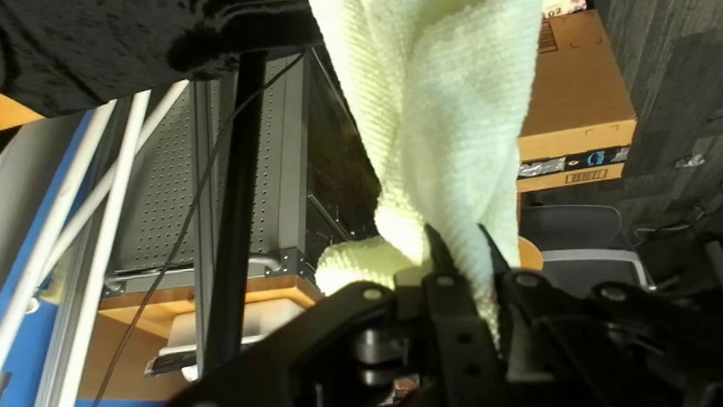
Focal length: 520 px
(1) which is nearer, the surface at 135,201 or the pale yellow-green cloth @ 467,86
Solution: the pale yellow-green cloth @ 467,86
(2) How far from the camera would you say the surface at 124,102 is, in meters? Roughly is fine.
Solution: 1.33 m
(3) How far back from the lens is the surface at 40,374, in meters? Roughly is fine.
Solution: 1.35 m
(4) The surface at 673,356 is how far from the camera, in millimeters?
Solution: 107 mm
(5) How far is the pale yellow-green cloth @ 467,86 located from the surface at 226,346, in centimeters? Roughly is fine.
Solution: 32 cm
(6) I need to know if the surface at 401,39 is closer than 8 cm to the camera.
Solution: no
